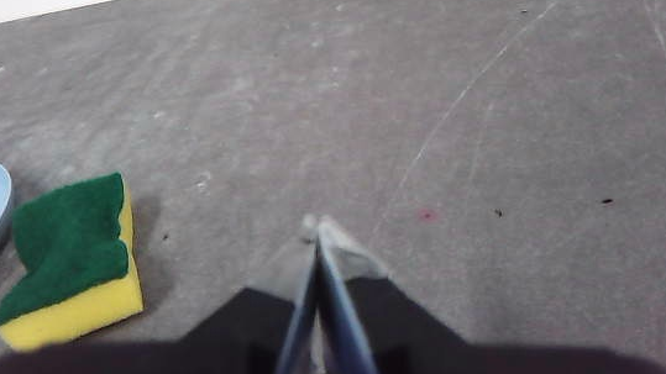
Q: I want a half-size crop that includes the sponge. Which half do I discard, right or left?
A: Right
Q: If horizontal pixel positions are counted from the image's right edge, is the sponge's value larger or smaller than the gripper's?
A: Larger
